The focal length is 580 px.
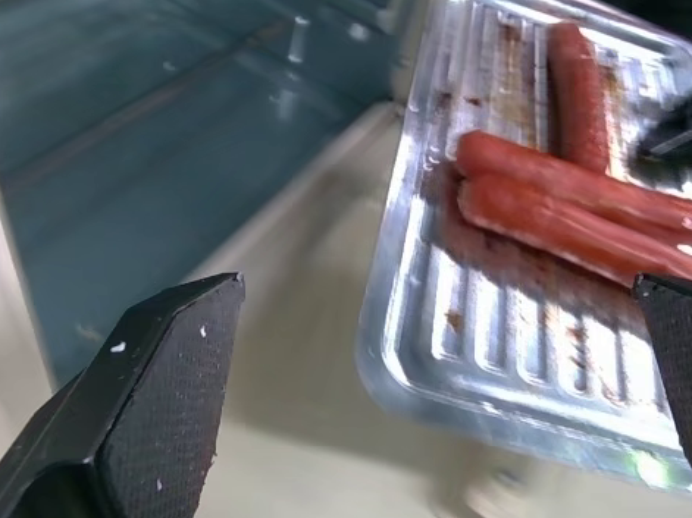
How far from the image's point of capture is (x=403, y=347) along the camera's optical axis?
16.4 cm

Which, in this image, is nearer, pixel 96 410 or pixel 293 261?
pixel 96 410

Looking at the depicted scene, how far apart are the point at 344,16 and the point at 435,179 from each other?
160 mm

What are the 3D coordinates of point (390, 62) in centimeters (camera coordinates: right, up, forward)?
(2.5, 11.0, 31.9)

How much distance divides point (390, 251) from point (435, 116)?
7.1 cm

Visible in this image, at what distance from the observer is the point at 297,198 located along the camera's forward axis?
0.982 feet

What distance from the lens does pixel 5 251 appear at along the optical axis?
0.112m

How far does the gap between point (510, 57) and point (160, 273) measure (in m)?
0.183

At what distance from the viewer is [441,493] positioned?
0.229 metres

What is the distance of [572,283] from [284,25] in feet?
0.772

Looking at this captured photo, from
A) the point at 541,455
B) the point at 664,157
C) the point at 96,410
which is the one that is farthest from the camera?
the point at 664,157

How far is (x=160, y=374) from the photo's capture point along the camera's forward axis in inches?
2.85

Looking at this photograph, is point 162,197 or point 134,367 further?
point 162,197

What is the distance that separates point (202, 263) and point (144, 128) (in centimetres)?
9.3

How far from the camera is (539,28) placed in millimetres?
275

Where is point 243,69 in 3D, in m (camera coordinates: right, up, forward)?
(-0.062, 0.116, 0.352)

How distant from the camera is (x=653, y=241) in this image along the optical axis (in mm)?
187

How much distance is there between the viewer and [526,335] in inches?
6.85

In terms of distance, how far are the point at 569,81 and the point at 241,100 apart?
0.183 m

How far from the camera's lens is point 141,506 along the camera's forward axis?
0.066 m

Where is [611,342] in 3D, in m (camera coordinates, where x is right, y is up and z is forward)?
(0.084, -0.027, 0.178)

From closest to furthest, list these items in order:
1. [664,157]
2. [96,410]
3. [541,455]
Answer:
1. [96,410]
2. [541,455]
3. [664,157]
